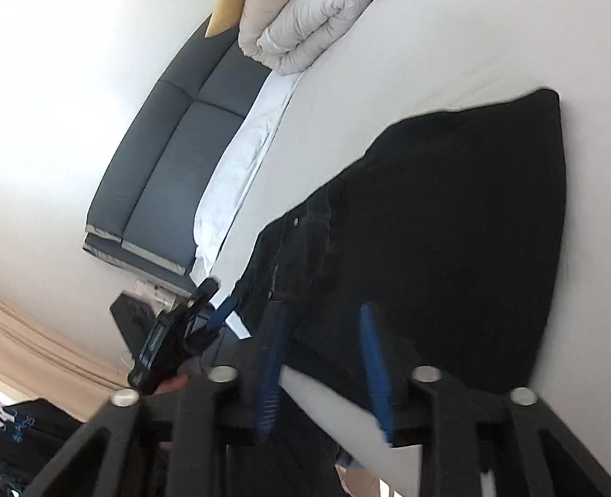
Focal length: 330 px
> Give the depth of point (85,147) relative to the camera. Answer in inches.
76.0 in
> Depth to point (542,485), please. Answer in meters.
0.041 m
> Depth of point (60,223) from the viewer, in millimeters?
1952 mm
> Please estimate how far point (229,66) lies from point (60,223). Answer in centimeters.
166.7 cm
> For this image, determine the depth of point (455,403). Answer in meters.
0.069 m
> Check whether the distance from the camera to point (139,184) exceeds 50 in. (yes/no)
yes
